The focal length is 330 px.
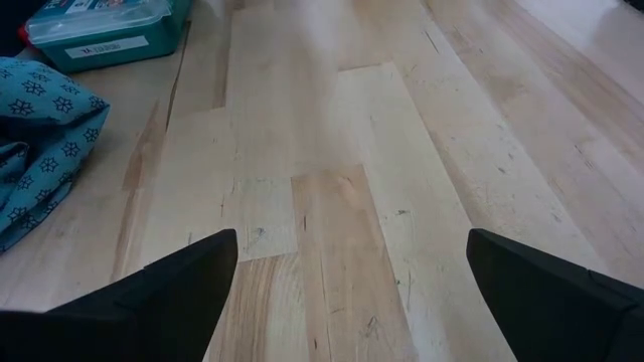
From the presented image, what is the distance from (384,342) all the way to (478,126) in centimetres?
13.8

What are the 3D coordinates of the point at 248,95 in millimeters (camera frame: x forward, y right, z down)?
(249, -59, -68)

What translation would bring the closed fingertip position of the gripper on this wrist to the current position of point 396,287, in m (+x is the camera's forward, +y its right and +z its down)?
(0.039, 0.023, 0.028)

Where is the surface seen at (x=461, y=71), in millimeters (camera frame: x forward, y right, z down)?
(230, 97, -80)

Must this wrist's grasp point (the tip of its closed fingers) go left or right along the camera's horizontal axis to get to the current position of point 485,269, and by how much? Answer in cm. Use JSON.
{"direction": "right", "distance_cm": 3.8}

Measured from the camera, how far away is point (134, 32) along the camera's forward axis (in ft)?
0.91

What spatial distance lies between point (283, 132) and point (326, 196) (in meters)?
0.06

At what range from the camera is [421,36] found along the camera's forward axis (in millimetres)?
262

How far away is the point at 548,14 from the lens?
0.838ft

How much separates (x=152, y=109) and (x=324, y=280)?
0.20 meters

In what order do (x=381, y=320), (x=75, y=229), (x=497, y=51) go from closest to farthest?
(x=381, y=320) → (x=75, y=229) → (x=497, y=51)

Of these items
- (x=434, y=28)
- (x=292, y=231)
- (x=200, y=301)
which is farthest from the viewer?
(x=434, y=28)

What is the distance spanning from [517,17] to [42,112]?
33.9 cm

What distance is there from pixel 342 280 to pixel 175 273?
95 millimetres

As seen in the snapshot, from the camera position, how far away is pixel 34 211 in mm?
199

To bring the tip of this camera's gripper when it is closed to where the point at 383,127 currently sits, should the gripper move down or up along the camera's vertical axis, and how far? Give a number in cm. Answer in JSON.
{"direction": "up", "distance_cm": 5.5}

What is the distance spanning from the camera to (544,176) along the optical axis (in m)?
0.17

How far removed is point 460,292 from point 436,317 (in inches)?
0.63

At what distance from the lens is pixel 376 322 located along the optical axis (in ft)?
0.46

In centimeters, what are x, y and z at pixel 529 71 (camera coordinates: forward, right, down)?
(22.0, 13.9, -7.6)

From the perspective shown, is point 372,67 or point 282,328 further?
point 372,67

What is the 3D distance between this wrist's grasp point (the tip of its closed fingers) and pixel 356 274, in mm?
51

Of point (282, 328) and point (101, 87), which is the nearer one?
point (282, 328)

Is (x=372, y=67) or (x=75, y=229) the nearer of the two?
(x=75, y=229)

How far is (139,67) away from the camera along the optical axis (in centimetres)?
29.6

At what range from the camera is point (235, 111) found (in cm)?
23.9

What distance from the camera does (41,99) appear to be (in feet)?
0.61
